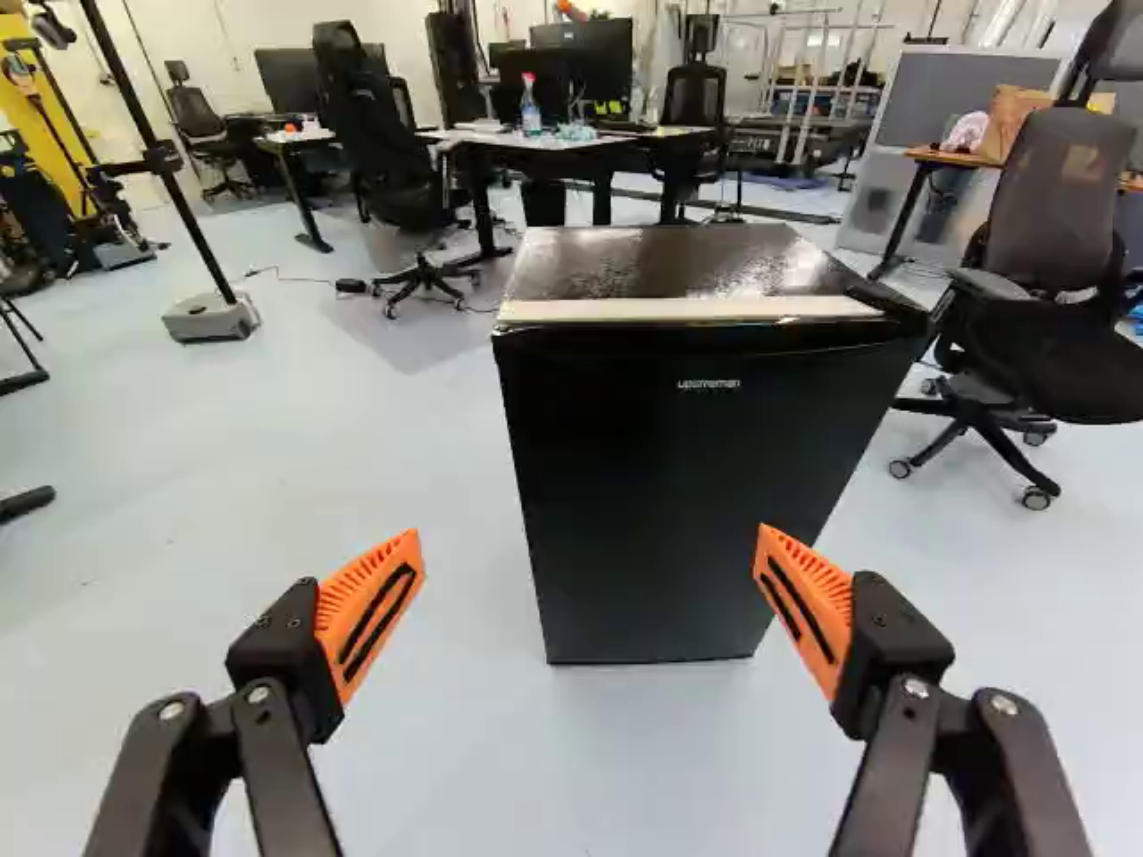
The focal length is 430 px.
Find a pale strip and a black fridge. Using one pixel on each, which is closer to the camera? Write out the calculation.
Pale strip: at (688, 311), depth ≈ 47.2 cm
Black fridge: at (688, 482), depth ≈ 58.6 cm
Depths: 47.2 < 58.6
Answer: pale strip
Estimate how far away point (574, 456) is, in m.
0.55
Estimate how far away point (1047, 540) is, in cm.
122.1
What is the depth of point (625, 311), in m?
0.47
